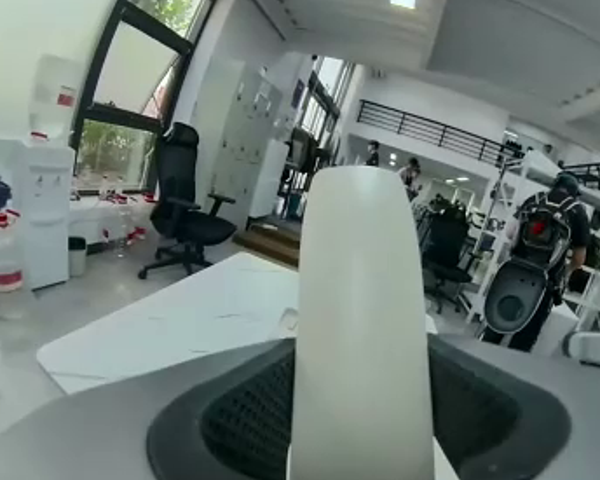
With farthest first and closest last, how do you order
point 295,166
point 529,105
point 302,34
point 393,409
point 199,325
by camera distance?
point 295,166
point 302,34
point 529,105
point 199,325
point 393,409

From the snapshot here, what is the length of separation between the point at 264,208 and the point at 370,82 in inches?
137.25

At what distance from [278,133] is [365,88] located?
226.8cm

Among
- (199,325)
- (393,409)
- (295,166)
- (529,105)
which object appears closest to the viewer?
(393,409)

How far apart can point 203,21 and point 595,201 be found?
4.728 m

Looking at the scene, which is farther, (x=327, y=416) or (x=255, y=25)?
(x=255, y=25)

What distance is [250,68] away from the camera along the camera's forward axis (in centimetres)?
221.2

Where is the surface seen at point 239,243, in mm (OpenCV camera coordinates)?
(-689, 43, 3064)

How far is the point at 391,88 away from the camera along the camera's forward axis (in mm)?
4475

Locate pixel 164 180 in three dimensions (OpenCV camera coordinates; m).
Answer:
(-0.988, -0.409, 1.850)

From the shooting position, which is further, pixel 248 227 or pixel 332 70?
pixel 332 70

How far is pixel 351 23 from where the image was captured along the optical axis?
2442 millimetres

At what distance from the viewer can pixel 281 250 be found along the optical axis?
294.0cm

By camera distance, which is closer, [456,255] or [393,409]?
[393,409]

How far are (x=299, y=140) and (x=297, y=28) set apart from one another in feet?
6.153

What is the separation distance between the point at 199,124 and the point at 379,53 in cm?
228.2

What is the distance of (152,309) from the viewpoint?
0.528 metres

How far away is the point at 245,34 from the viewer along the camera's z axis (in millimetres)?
2425

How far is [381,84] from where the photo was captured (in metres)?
4.550

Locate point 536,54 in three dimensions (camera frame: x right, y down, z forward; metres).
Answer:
(2.161, -1.773, 1.493)

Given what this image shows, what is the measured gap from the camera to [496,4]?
1215 mm

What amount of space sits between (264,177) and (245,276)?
2.650 metres

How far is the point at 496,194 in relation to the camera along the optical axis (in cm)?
260.8
